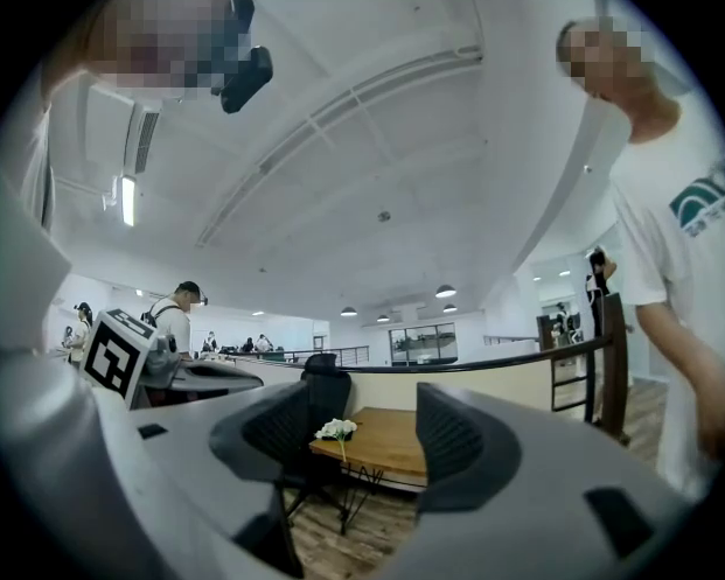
> Point (x=384, y=139) or point (x=447, y=375): which one is farther away from the camera?
I'd go with point (x=384, y=139).
> Give a pixel on any table, and its distance along the optical axis in metres.
(x=390, y=444), 0.66 meters
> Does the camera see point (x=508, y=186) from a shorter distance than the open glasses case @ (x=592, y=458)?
I can't answer that: there isn't an open glasses case in the photo.
